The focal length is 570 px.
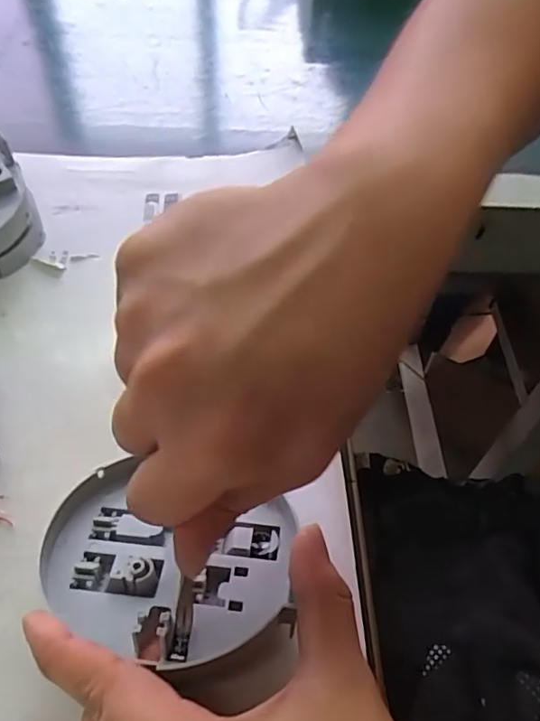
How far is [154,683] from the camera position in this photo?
0.164 meters

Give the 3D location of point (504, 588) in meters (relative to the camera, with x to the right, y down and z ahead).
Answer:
(0.150, 0.147, 0.344)

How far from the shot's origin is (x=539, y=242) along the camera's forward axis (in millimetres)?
461

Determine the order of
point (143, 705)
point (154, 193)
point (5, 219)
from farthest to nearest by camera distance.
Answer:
point (154, 193) > point (5, 219) > point (143, 705)

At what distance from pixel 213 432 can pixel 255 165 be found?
0.325m

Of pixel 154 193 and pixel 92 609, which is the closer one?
pixel 92 609

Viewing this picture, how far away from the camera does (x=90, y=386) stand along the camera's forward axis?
0.305 meters

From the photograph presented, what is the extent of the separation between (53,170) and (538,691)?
1.494 feet

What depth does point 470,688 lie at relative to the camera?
30.6 cm

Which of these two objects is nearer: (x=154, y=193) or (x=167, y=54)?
(x=154, y=193)

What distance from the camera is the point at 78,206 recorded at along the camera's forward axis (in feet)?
1.315

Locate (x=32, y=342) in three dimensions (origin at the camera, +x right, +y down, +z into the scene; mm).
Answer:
(-132, -7, 322)

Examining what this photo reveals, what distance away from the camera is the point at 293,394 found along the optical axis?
0.537 feet

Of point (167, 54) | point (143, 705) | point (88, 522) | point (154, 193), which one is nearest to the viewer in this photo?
point (143, 705)

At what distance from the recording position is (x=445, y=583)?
0.376 m

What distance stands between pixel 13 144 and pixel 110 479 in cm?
93.2

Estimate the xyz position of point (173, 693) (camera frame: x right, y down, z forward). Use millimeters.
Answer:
(-31, 105, 162)

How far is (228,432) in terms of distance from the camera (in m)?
0.158

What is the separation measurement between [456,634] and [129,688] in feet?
0.808

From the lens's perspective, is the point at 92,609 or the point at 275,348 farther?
the point at 92,609

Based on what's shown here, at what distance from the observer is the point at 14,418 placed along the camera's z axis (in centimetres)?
29.2

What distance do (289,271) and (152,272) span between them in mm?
41
